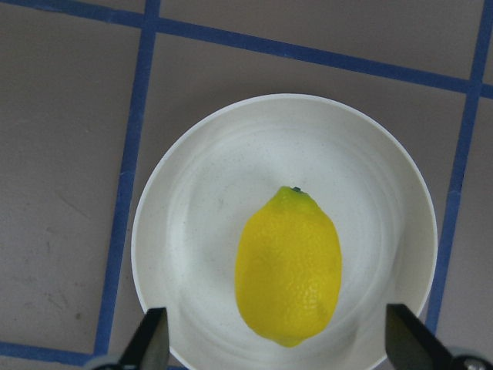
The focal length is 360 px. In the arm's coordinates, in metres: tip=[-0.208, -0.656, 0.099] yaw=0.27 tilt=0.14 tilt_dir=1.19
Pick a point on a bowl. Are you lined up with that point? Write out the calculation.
Bowl: pixel (310, 142)
Spot straight below the gripper: (265, 292)
Offset right in the image ~ 0.040 m
Offset up in the image ~ 0.088 m
Image right, in the arm's axes = (cos(yaw), sin(yaw)) = (cos(0.27), sin(0.27)) = (0.964, 0.267)
Image up, in the arm's axes = (-sin(yaw), cos(yaw)) = (-0.267, 0.964)
Move = offset right * image right + offset up * image up = 0.040 * (0.964, 0.267) + 0.088 * (-0.267, 0.964) = (0.015, 0.096) m
New position = tip + move = (-0.208, -0.656) + (0.015, 0.096) = (-0.193, -0.560) m
Distance to move = sqrt(0.015**2 + 0.096**2) = 0.097 m
Lined up (within 0.02 m)? 0.097 >= 0.02, so no
